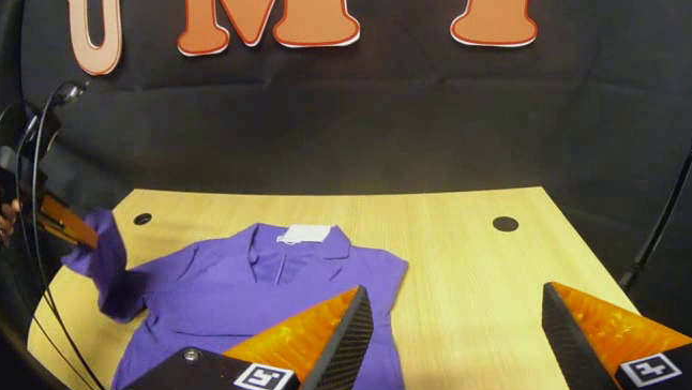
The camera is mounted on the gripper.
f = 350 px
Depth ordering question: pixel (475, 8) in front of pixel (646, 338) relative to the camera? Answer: no
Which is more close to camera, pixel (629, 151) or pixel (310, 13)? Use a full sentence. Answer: Between pixel (629, 151) and pixel (310, 13), the lens is nearest to pixel (310, 13).
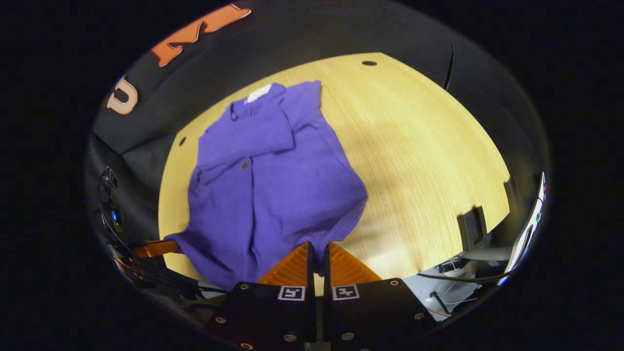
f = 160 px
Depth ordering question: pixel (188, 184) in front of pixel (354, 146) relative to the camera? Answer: no
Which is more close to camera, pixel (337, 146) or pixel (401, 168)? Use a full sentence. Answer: Between pixel (337, 146) and pixel (401, 168), the lens is nearest to pixel (401, 168).
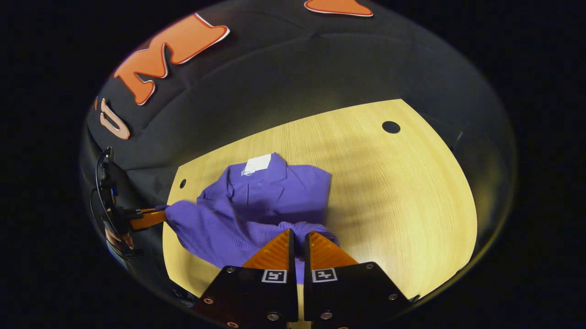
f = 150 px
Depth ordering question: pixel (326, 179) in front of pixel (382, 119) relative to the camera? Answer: yes
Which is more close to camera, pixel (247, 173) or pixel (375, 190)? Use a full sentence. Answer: Between pixel (247, 173) and pixel (375, 190), the lens is nearest to pixel (375, 190).
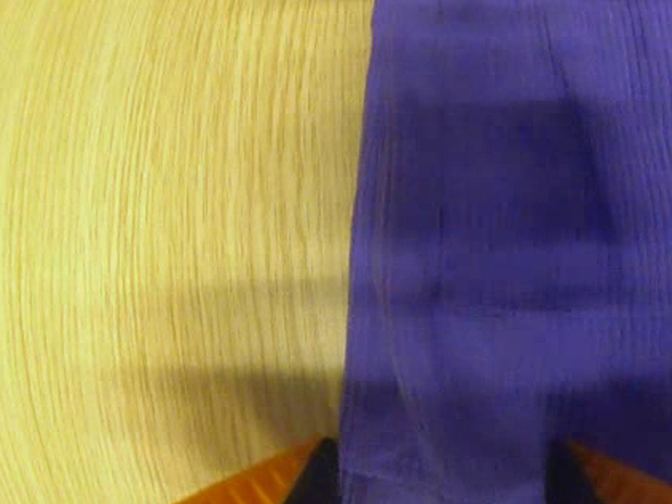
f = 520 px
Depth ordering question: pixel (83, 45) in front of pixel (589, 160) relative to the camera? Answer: no
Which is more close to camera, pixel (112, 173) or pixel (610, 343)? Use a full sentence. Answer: Between pixel (112, 173) and pixel (610, 343), the lens is nearest to pixel (610, 343).
